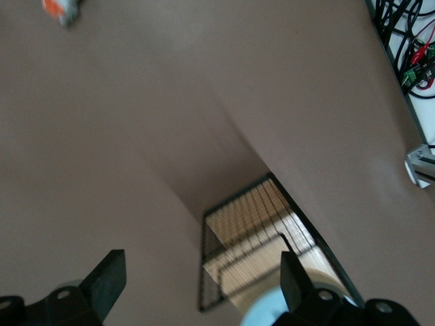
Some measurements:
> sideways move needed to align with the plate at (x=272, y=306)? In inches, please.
My estimate is 3.5 in to the right.
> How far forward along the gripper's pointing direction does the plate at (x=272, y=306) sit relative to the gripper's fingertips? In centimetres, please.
21.2 cm ahead.
